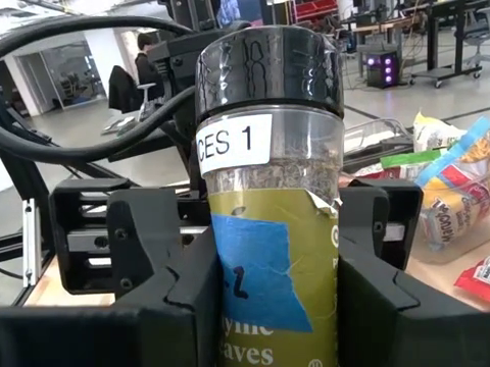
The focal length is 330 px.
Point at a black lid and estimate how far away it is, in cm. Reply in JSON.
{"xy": [272, 64], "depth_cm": 7.9}
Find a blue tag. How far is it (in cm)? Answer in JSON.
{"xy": [262, 304], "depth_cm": 7.6}
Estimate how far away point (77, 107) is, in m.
5.207
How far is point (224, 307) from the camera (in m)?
0.082
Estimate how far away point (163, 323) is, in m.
0.044
